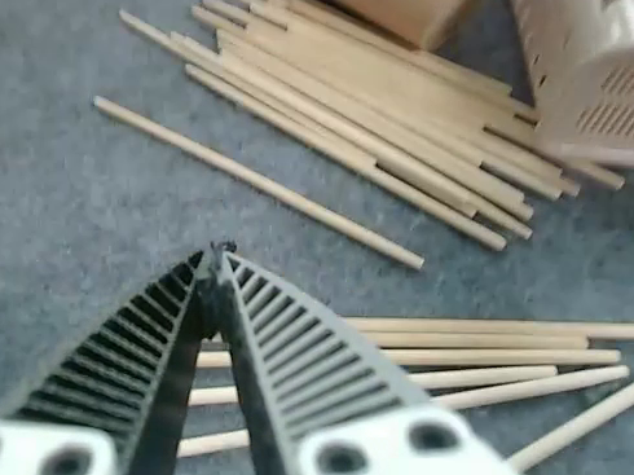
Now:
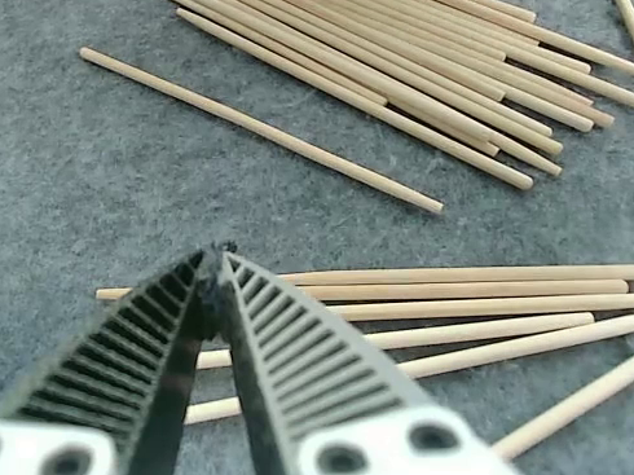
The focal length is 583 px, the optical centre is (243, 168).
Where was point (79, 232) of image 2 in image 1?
[87, 271]
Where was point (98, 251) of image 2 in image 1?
[105, 290]
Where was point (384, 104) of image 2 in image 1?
[374, 164]
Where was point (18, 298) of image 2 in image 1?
[29, 331]
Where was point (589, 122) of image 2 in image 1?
[557, 190]
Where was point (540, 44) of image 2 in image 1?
[515, 116]
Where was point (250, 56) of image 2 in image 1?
[252, 113]
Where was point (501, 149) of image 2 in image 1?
[478, 211]
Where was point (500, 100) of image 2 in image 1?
[478, 165]
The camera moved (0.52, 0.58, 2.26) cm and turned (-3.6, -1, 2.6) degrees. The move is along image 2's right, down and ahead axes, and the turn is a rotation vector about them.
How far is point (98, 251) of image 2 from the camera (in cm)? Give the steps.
Same point in image 1: (105, 290)
Lens distortion: small
Without the rotation = (105, 290) rotated by (3.6, 1, -2.6) degrees = (122, 258)
Shift in x = 122 - 98 = 24 px
Pixels from centre = 122 - 243 = -121 px
Depth = (focal length * move right - pixels from centre * move ahead) / shift = (583 * 0.52 - (-121) * 2.26) / 24 = (303.16 - (-273.46)) / 24 = 576.62 / 24 = 24.0 cm
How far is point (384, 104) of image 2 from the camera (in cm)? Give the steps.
Same point in image 1: (374, 164)
Lens distortion: small
Without the rotation = (374, 164) rotated by (3.6, 1, -2.6) degrees = (384, 121)
Shift in y = 121 - 104 = 17 px
Pixels from centre = 121 - 168 = -47 px
Depth = (focal length * move down - pixels from centre * move ahead) / shift = (583 * 0.58 - (-47) * 2.26) / 17 = (338.14 - (-106.22)) / 17 = 444.36 / 17 = 26.1 cm
